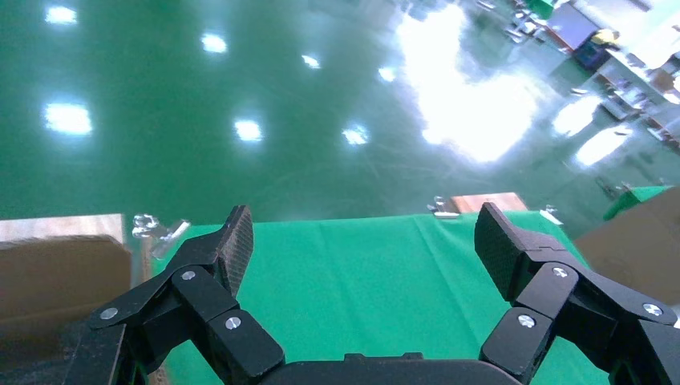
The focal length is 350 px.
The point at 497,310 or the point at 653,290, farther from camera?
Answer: point at 653,290
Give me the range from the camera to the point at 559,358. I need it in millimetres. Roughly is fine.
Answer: 751
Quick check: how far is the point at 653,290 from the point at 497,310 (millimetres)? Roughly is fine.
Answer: 1580
